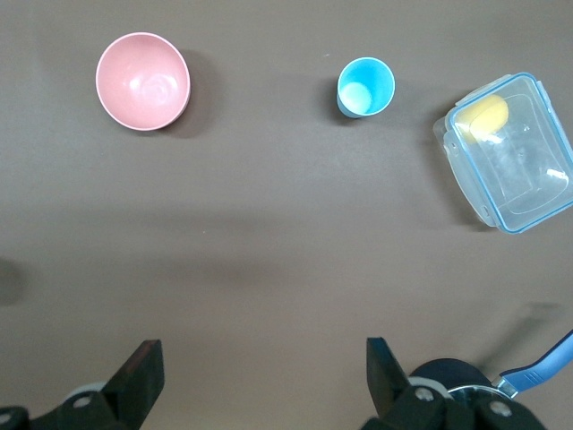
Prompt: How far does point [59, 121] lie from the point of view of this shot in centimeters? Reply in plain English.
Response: In this image, the depth of point [59, 121] is roughly 54.6cm.

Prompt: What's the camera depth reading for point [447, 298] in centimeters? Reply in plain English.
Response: From the viewpoint of this photo, point [447, 298] is 57.3cm away.

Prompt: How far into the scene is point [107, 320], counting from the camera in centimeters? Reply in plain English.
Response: From the viewpoint of this photo, point [107, 320] is 58.2cm away.

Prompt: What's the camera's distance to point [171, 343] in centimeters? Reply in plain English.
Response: Seen from the camera, point [171, 343] lies at a depth of 58.6cm.

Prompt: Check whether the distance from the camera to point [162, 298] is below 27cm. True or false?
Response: False.

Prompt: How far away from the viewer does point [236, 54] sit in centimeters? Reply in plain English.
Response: Point [236, 54] is at a depth of 53.2cm.

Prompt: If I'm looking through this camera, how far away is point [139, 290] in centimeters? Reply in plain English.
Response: The depth at point [139, 290] is 57.6cm.

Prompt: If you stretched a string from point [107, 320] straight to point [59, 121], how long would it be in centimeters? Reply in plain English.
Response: Measured in 3D, the distance from point [107, 320] to point [59, 121] is 33.4cm.

